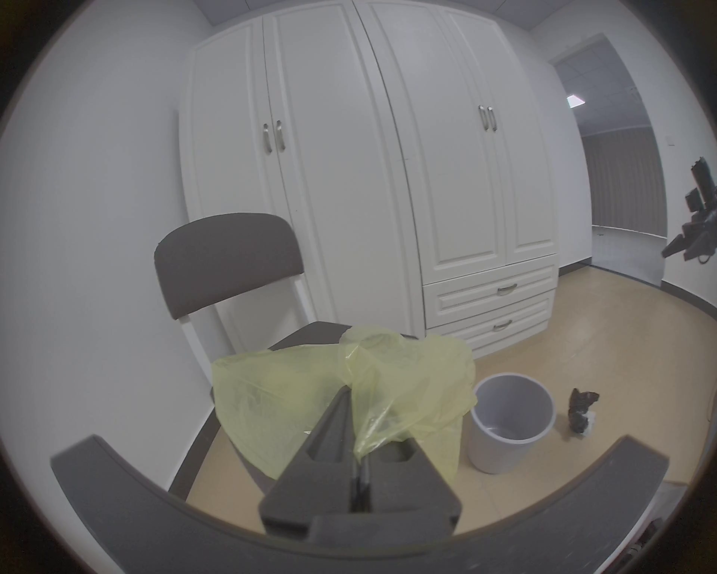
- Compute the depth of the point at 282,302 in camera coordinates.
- Approximately 66.9 cm
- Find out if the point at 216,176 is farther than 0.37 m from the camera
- Yes
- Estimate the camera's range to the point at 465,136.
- Approximately 53.6 cm
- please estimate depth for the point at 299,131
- Approximately 50.9 cm
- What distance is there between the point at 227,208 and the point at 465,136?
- Approximately 88.6 cm
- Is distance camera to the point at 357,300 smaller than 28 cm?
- No
